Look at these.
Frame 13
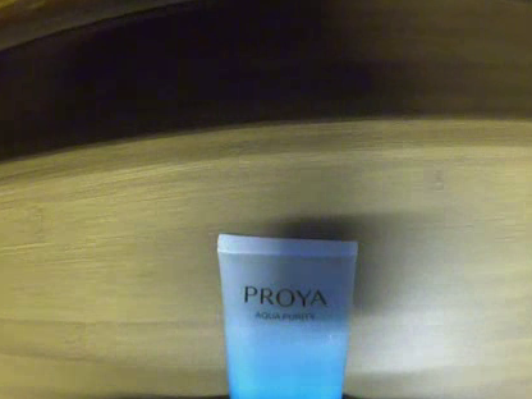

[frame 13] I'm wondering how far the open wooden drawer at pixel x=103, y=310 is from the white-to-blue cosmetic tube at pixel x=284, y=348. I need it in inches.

The distance is about 2.5 inches.

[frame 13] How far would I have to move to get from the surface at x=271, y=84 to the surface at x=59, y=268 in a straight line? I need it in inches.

Straight line: 3.6 inches.

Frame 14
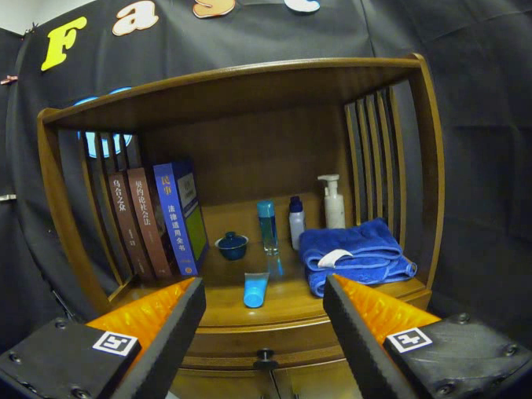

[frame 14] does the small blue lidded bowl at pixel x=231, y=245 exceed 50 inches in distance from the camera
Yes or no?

no

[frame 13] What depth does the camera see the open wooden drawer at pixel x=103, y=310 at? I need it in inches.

Looks like 4.8 inches.

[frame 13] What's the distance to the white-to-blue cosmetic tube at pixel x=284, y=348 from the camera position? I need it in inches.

It's 3.7 inches away.

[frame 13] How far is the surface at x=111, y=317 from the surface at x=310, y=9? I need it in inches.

Just about 4.9 inches.

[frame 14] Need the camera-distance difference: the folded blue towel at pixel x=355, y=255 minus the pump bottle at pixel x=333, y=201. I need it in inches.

Roughly -7.1 inches.

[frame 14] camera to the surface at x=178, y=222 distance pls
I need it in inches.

It's 20.2 inches away.

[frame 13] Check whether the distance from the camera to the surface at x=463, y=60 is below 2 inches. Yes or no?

no

